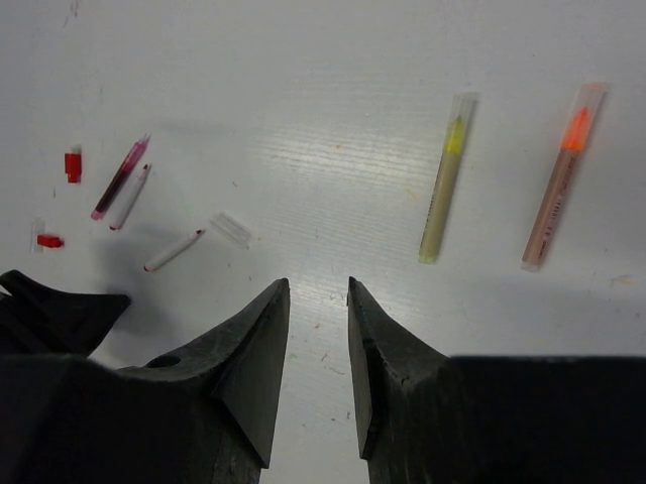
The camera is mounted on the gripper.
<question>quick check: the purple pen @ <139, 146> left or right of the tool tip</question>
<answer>left</answer>
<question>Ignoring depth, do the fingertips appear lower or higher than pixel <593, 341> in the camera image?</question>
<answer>higher</answer>
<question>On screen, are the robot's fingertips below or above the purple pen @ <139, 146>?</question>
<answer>below</answer>
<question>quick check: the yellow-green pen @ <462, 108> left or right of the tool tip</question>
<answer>right</answer>
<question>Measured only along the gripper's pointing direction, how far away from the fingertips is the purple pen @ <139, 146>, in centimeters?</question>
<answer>25.2 cm</answer>
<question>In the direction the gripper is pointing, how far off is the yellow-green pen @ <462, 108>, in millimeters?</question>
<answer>166 mm</answer>
